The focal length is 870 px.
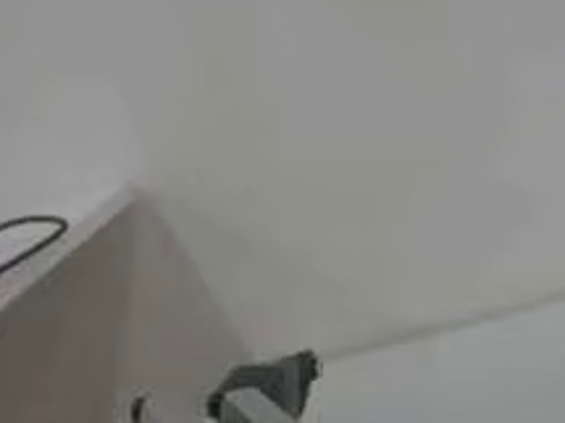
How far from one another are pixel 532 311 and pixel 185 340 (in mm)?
312

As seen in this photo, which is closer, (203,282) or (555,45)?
(555,45)

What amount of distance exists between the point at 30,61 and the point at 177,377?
30.4 centimetres

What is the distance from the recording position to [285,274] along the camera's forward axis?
2.503 feet

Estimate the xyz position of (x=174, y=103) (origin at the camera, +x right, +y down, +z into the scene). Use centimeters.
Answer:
(-8.6, -9.0, 74.3)

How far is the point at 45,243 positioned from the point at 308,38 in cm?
24.8

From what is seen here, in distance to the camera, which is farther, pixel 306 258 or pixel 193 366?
pixel 193 366

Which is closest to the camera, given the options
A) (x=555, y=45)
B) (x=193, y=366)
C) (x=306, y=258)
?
(x=555, y=45)

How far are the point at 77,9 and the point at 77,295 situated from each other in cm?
25.5

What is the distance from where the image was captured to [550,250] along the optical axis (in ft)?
2.26

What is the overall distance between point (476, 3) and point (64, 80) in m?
0.35

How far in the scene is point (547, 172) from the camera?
0.67m

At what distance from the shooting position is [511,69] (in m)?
0.65

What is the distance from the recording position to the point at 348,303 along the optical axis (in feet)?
2.47

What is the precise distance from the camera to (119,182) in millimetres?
780

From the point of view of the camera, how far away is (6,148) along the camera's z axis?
79.9cm

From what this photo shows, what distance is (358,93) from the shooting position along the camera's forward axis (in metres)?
0.70

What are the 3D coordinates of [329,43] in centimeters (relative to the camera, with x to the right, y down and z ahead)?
(3.9, -13.4, 69.1)

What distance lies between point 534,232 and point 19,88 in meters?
0.45

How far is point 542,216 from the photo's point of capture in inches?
26.82

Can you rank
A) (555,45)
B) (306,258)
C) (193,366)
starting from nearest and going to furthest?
(555,45) < (306,258) < (193,366)

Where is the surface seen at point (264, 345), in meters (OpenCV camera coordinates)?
(-0.013, 0.118, 0.791)

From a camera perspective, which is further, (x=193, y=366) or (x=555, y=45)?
(x=193, y=366)
